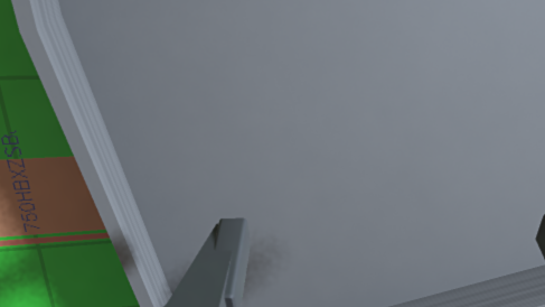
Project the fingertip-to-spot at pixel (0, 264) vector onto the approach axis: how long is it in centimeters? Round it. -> 2 cm
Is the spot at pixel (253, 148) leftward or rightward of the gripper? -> left
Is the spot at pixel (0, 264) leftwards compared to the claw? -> yes
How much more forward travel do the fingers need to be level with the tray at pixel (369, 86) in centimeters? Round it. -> 5 cm
